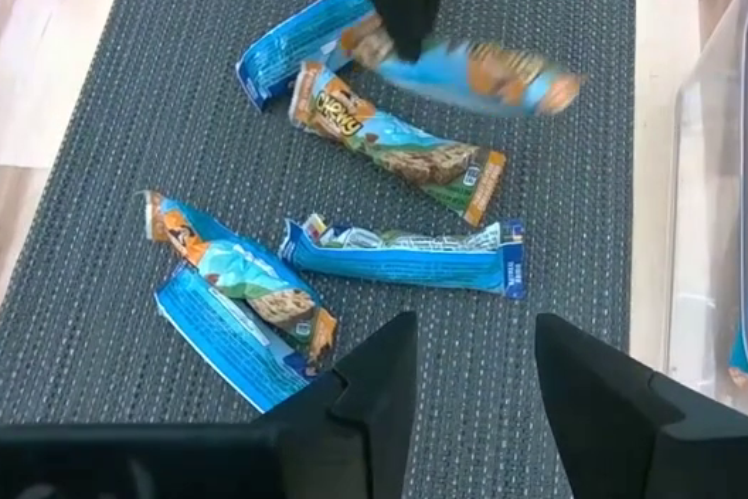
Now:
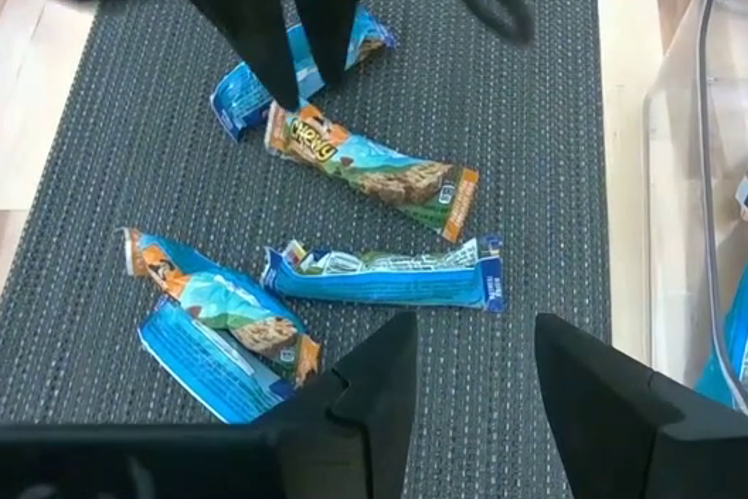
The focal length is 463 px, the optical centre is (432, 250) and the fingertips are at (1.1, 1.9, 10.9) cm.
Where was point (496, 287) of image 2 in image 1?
[516, 273]
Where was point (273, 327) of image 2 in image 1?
[291, 299]
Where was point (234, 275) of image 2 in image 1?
[253, 246]
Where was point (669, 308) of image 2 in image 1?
[687, 310]
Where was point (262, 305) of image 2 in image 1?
[281, 277]
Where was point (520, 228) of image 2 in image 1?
[543, 216]
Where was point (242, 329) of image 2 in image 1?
[260, 299]
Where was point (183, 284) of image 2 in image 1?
[202, 251]
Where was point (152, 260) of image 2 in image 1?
[173, 225]
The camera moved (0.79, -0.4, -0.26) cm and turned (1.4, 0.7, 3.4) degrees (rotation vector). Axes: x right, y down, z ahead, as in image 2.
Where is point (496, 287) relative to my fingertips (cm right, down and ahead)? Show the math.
In image 1: (516, 273)
Lens distortion: small
With the camera's turn undone = (516, 273) rotated by (-1.4, -0.7, -3.4) degrees = (512, 279)
Shift in x = 512 − 496 = 16 px
Pixels from centre = 512 − 432 = 80 px
Depth = (focal length × move right − pixels from centre × move ahead) ÷ shift = (463 × 0.79 − 80 × (-0.26)) ÷ 16 = (365.77 − (-20.8)) ÷ 16 = 386.57 ÷ 16 = 24.2 cm
Right of the camera = (x − centre x) × depth ÷ focal length = (496 − 432) × 24.2 ÷ 463 = 3.3 cm
Down from the camera = (y − centre y) × depth ÷ focal length = (287 − 250) × 24.2 ÷ 463 = 1.9 cm
From the fingertips = (right, down, depth) − fingertips = (3.3, 1.9, 24.2) − (1.1, 1.9, 10.9) = (2.2, 0.0, 13.3) cm
Between the fingers? no
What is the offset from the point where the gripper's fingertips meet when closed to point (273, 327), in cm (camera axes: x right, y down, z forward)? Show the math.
In image 1: (291, 299)
Lens distortion: small
With the camera's turn undone = (291, 299) rotated by (-1.4, -0.7, -3.4) degrees = (288, 319)
Shift in x = 288 − 273 = 15 px
Pixels from centre = 288 − 432 = -144 px
Depth = (focal length × move right − pixels from centre × move ahead) ÷ shift = (463 × 0.79 − (-144) × (-0.26)) ÷ 15 = (365.77 − 37.44) ÷ 15 = 328.33 ÷ 15 = 21.9 cm
Right of the camera = (x − centre x) × depth ÷ focal length = (273 − 432) × 21.9 ÷ 463 = -7.5 cm
Down from the camera = (y − centre y) × depth ÷ focal length = (327 − 250) × 21.9 ÷ 463 = 3.6 cm
From the fingertips = (right, down, depth) − fingertips = (-7.5, 3.6, 21.9) − (1.1, 1.9, 10.9) = (-8.6, 1.7, 11.0) cm
Between the fingers? no
